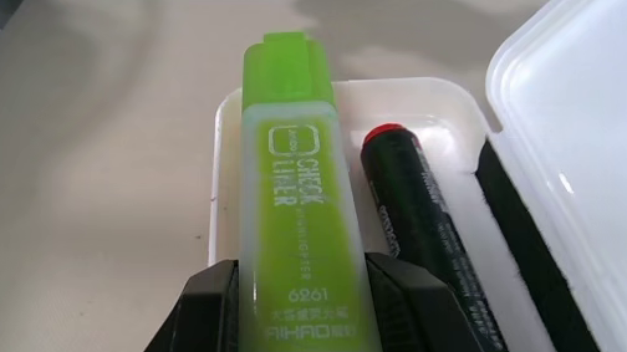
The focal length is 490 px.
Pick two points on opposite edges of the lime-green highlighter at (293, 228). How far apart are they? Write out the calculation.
Actual size: about 2.3 cm
Edges: (241, 228), (357, 228)
Size in the image = 357 - 241 = 116 px
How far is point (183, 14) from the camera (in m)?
0.239
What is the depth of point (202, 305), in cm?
7.5
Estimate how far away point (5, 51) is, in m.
0.224
